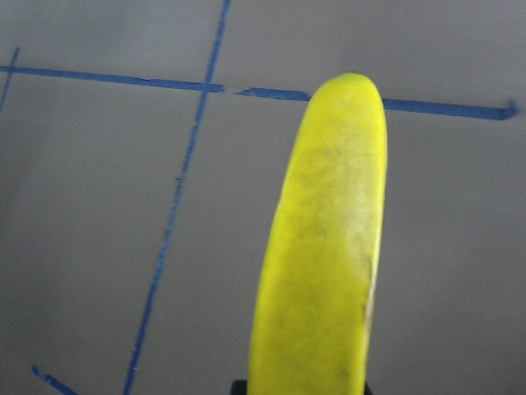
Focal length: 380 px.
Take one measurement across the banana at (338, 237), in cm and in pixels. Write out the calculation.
Real size ≈ 3.7 cm
Opposite edges: (271, 230), (380, 242)
Size in pixels = sqrt((380 - 271)^2 + (242 - 230)^2) = 110 px
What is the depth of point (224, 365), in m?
0.383
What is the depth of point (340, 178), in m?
0.130
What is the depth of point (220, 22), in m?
0.452
